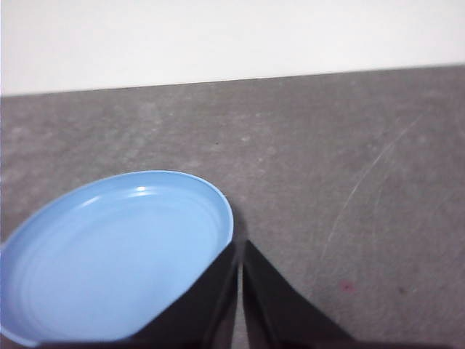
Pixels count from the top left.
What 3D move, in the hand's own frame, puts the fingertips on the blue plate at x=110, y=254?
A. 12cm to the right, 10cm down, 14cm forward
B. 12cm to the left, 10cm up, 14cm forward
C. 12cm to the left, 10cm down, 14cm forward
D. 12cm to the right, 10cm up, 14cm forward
C
